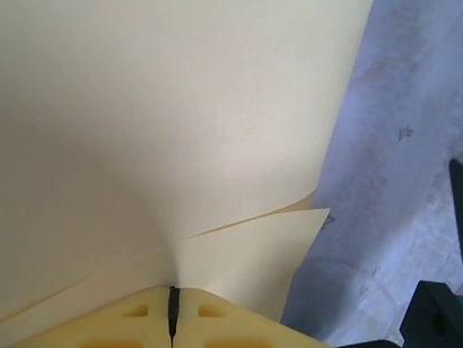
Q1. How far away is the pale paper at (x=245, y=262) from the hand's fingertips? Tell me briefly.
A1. Around 2.7 centimeters, I'd say.

